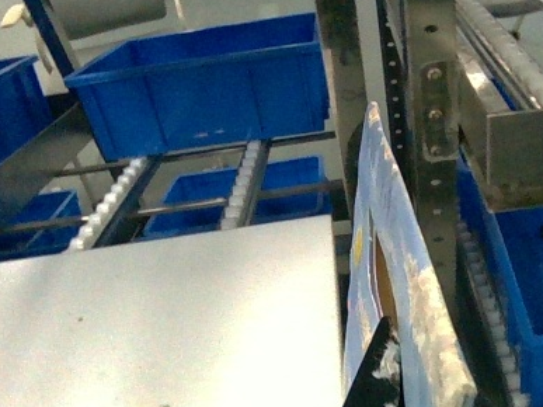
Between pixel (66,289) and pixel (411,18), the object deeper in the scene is pixel (66,289).
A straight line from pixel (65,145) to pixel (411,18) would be 96 cm long.
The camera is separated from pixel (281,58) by 99 cm.
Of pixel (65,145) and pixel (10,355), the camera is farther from pixel (65,145).
